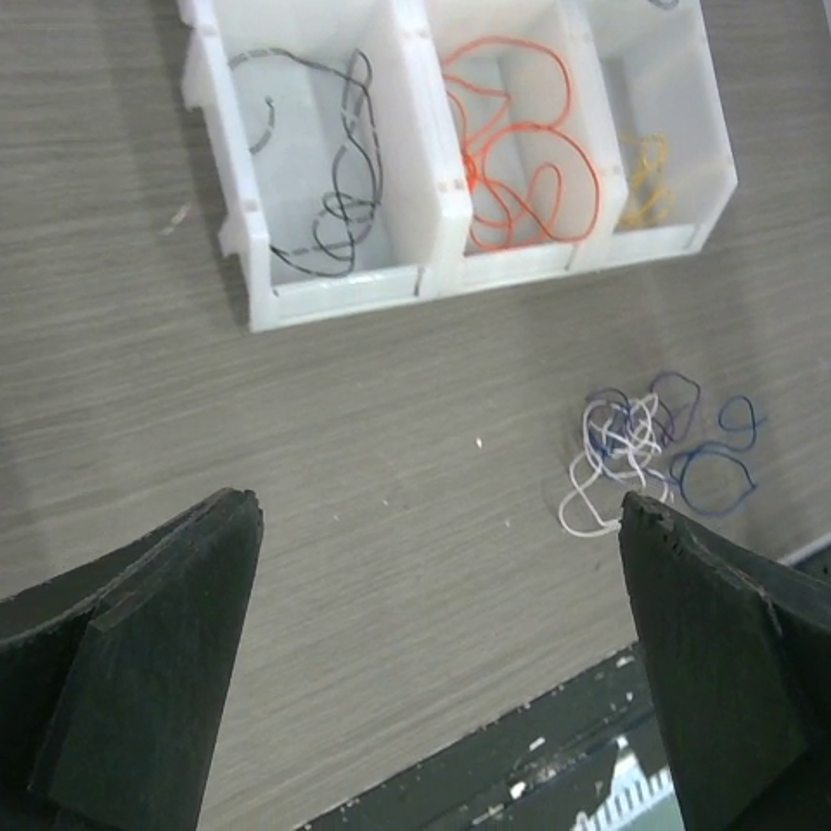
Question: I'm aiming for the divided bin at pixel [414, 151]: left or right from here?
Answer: left

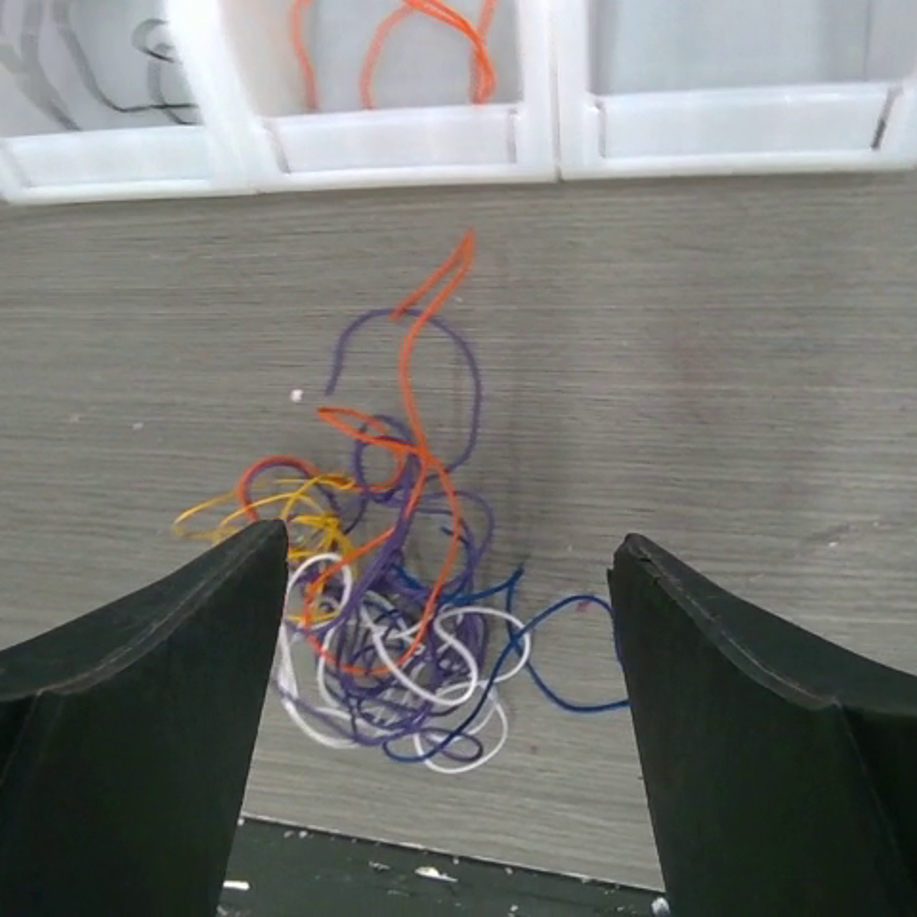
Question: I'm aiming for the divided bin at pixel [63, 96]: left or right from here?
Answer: left

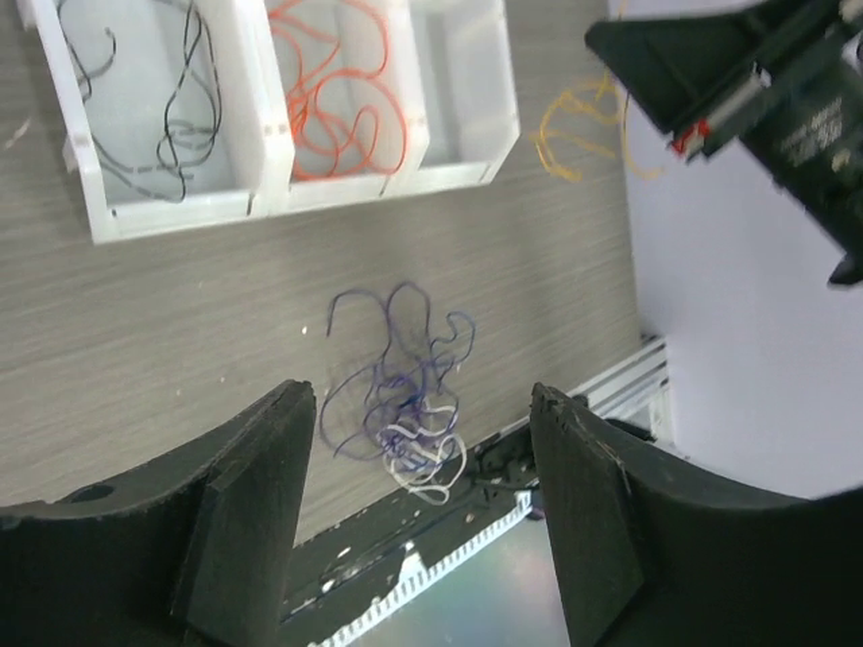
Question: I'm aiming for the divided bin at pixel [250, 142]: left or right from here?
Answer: left

